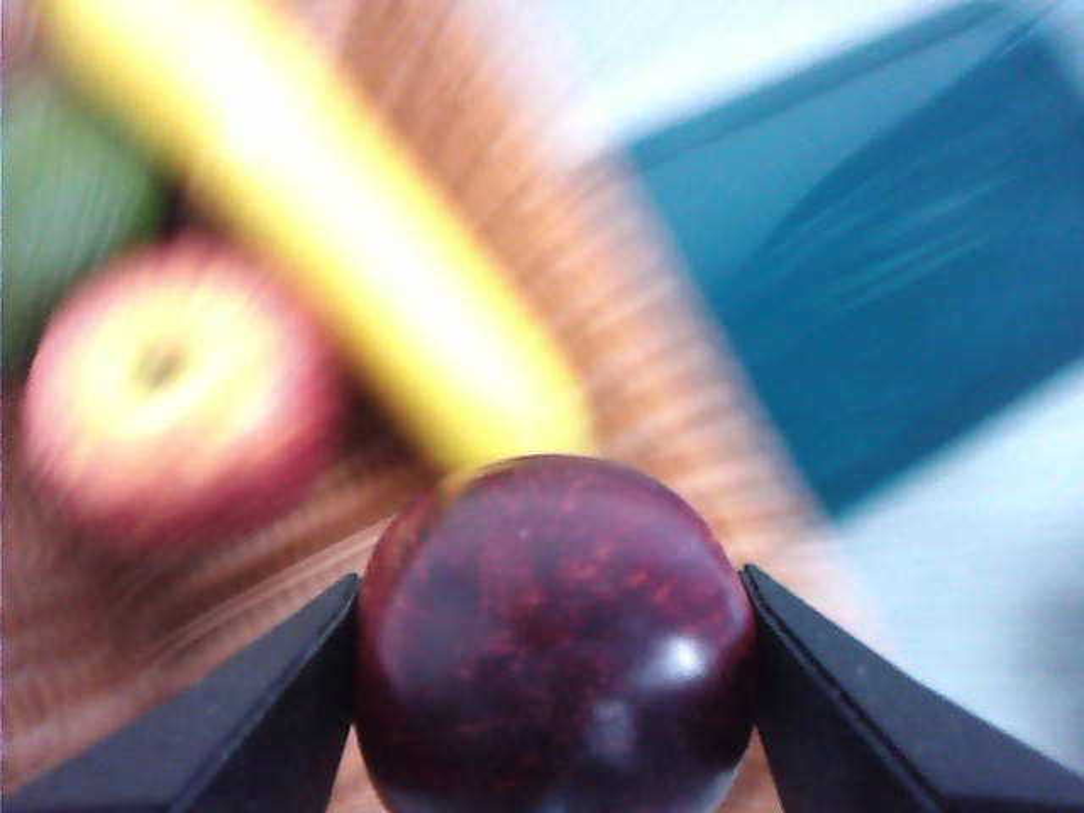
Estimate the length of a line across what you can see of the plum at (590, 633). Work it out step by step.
True size ≈ 5.4 cm
Endpoints: (359, 633), (754, 633)
Size in pixels = 754 − 359 = 395 px
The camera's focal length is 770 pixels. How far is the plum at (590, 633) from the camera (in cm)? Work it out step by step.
Distance = focal length × true size / size in pixels = 770 × 5.4 / 395 = 10.5 cm
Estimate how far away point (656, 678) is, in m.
0.099
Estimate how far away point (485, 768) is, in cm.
9.8
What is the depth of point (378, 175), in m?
0.211
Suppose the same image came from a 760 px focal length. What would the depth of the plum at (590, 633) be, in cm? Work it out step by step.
Distance = focal length × true size / size in pixels = 760 × 5.4 / 395 = 10.4 cm
